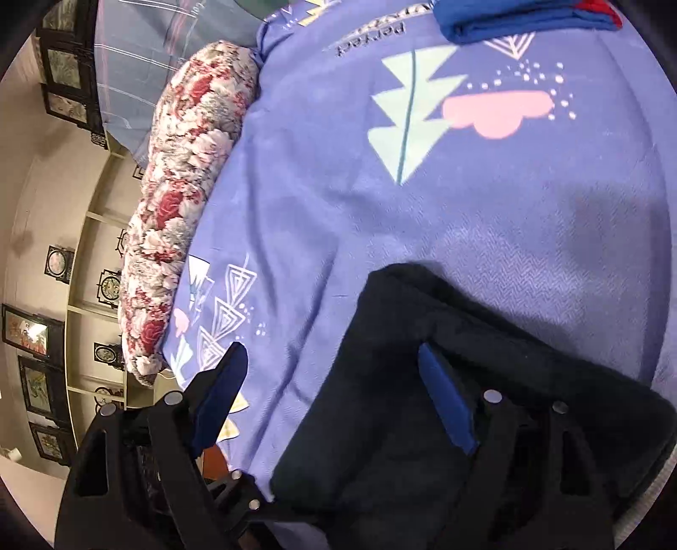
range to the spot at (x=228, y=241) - 37cm.
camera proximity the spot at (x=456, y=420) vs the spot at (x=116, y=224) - The spot at (x=456, y=420).
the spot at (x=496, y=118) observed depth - 13cm.
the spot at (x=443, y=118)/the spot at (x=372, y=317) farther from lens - The spot at (x=443, y=118).
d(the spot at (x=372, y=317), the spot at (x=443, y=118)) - 16cm.
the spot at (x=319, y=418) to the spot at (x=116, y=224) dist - 251cm.
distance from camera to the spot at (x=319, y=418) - 13cm.
